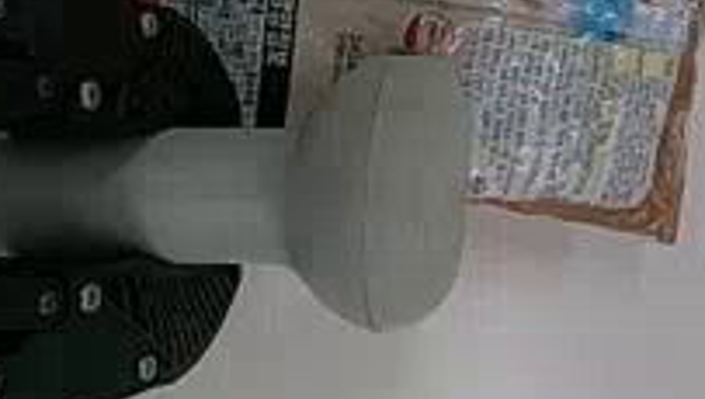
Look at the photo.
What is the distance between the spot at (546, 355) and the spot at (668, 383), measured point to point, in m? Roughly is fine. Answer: 0.08 metres
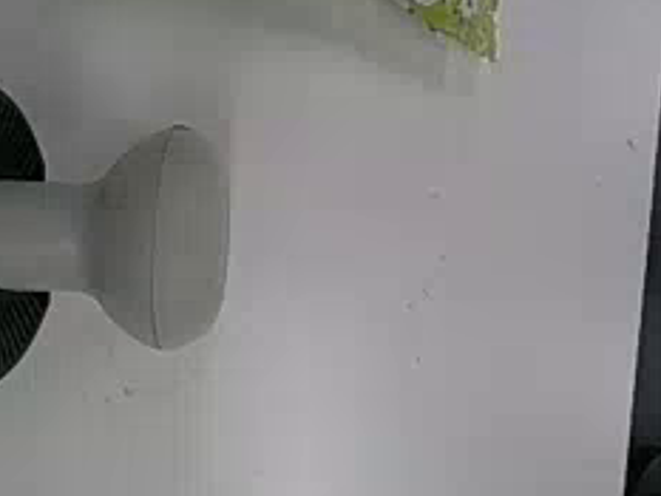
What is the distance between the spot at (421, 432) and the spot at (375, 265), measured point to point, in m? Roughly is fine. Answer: 0.10 metres
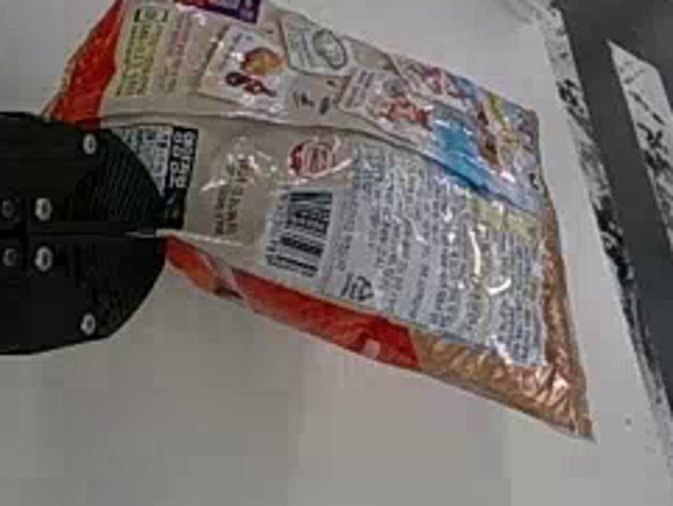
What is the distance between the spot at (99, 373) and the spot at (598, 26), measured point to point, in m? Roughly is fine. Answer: 2.86 metres
